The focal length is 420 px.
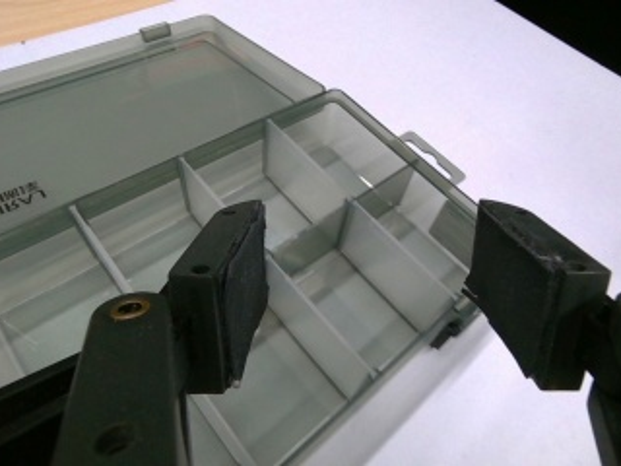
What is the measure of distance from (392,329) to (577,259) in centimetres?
13.3

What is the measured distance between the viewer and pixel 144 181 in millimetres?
193

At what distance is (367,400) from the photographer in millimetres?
180

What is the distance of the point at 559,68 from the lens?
35.8cm

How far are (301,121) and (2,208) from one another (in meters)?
0.147

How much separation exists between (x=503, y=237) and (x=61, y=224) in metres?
0.171

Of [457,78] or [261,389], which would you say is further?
[457,78]

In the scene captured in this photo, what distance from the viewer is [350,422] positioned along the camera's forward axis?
176 mm

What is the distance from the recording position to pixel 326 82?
0.306 meters

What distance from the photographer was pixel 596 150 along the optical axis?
29.8cm

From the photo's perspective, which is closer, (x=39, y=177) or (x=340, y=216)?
(x=340, y=216)

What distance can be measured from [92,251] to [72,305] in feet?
0.082

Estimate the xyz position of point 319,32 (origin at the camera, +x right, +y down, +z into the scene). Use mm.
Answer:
(8, -162, 340)

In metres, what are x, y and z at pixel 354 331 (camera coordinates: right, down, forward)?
(0.021, 0.046, 0.198)

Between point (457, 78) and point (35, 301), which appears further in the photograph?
point (457, 78)

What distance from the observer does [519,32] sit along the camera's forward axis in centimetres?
38.7

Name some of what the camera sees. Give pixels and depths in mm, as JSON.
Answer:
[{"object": "dividers", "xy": [321, 325], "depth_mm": 160}]

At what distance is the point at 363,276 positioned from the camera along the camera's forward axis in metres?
0.215
